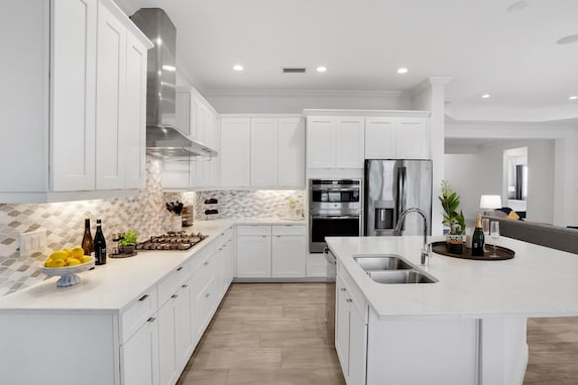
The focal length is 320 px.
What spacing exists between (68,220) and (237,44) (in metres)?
2.43

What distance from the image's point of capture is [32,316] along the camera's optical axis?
145cm

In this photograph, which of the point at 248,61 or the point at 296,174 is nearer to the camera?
the point at 248,61

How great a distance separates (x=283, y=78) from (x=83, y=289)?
3.64m

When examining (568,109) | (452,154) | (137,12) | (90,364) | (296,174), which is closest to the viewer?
(90,364)

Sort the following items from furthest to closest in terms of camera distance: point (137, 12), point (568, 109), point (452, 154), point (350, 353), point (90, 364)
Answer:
point (452, 154) → point (568, 109) → point (137, 12) → point (350, 353) → point (90, 364)

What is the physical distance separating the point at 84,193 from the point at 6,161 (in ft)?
1.07

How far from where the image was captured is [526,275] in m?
1.86

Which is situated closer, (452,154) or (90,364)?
(90,364)

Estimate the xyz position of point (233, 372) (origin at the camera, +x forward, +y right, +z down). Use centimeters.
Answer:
(246, -43, 139)

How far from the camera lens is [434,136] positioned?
4.50m

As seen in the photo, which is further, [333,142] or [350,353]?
[333,142]

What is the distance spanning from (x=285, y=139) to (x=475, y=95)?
3.58 m

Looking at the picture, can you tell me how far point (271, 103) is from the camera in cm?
506

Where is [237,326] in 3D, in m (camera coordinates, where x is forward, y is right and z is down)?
(3.24, -0.52, 1.36)

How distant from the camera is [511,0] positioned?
2617 mm

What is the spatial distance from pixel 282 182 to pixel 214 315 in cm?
210

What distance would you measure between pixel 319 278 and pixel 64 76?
12.9 ft

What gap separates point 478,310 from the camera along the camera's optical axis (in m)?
1.34

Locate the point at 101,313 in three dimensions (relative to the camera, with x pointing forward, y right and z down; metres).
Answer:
(1.43, -0.84, 0.55)

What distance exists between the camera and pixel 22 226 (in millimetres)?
1660

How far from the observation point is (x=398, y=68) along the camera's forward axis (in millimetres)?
4068

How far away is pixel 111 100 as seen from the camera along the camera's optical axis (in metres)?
1.79
